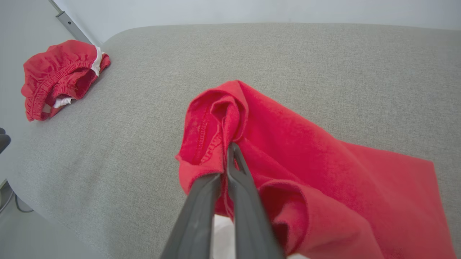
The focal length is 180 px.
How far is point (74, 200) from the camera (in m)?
0.238
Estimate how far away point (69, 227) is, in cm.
22.3
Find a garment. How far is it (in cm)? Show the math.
Location: (63, 69)
Opposite edges: (45, 52), (75, 98)
Apparent span = √((75 − 45)² + (98 − 52)²) = 55 px
Real span ≈ 10.2 cm
Distance from the camera = focal length × real span / apparent span = 180 × 10.2 / 55 = 33.4 cm
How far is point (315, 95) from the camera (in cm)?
22.1
